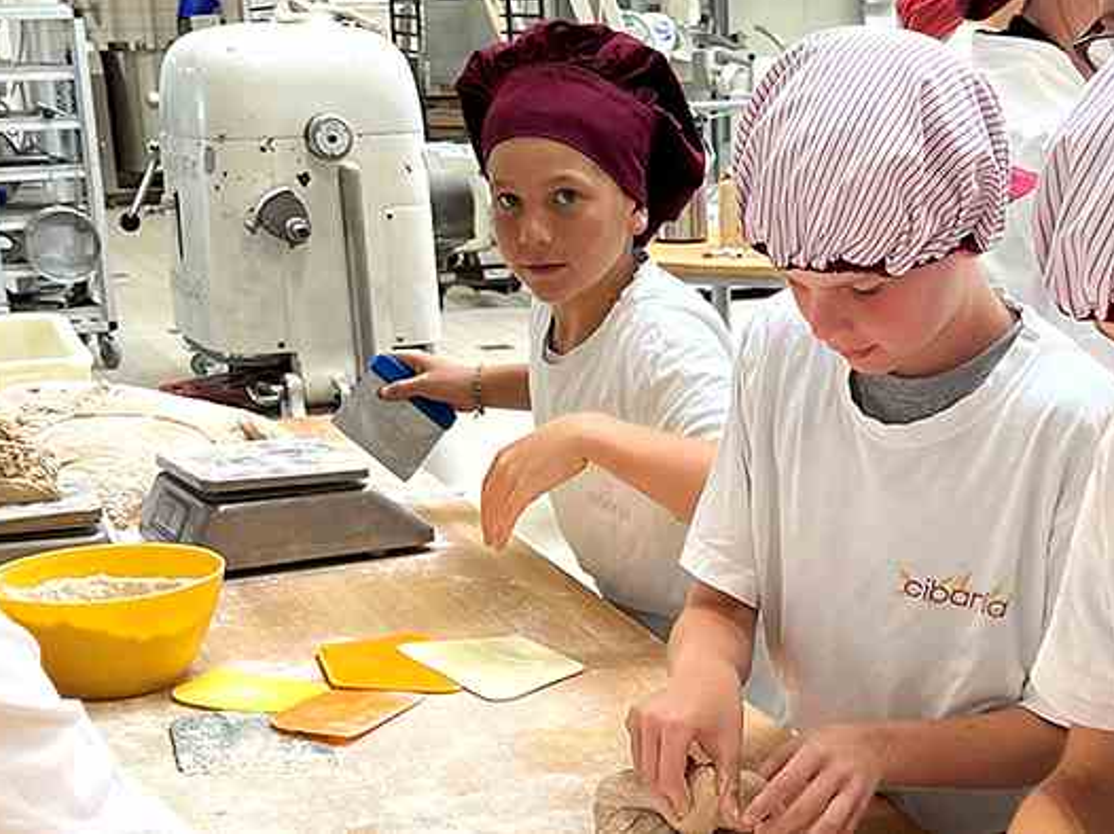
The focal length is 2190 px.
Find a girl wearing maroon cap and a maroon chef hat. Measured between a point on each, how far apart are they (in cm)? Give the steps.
Girl wearing maroon cap: at (594, 305), depth: about 244.9 cm
Maroon chef hat: at (589, 109), depth: about 239.8 cm
Difference in the image plane: about 21.7 cm
Depth difference = 244.9 - 239.8 = 5.1 cm
Total distance = sqrt(difference in the image plane^2 + depth difference^2) = sqrt(21.7^2 + 5.1^2) = 22.3 cm
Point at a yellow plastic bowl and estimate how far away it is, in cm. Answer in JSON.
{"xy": [115, 623], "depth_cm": 194.4}
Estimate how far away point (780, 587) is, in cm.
197.9
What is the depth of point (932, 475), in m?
1.864
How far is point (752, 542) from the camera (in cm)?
198.1
